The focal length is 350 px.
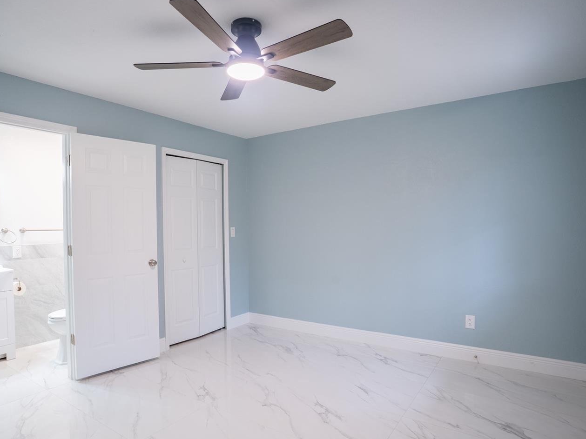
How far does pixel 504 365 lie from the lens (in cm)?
328

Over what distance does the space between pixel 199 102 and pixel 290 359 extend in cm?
266

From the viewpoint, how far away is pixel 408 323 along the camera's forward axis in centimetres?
374

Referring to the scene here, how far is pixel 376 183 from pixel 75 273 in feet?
10.2

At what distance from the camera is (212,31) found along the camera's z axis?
5.64ft

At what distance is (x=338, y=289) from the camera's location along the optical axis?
4166 mm

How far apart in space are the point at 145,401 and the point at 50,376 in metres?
1.15

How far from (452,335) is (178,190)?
3272 millimetres

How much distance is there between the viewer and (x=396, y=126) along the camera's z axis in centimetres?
383

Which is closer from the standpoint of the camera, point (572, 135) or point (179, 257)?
point (572, 135)

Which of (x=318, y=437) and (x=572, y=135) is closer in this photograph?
(x=318, y=437)

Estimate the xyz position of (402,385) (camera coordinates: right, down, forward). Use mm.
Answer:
(897, 1369, 2916)

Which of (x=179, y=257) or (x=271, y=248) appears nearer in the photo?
(x=179, y=257)

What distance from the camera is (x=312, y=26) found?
2.15 metres

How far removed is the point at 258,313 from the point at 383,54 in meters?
3.50

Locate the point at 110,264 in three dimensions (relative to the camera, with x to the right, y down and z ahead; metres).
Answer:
(-1.69, 0.42, 3.13)

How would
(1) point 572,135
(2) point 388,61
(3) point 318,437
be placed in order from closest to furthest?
(3) point 318,437, (2) point 388,61, (1) point 572,135

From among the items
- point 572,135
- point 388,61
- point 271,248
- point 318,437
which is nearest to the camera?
point 318,437

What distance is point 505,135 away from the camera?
335 centimetres

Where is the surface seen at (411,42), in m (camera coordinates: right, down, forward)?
(0.76, -1.15, 2.37)

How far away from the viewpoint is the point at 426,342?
11.9ft

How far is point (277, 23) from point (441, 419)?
275 centimetres

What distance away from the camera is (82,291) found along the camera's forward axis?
2.94 meters
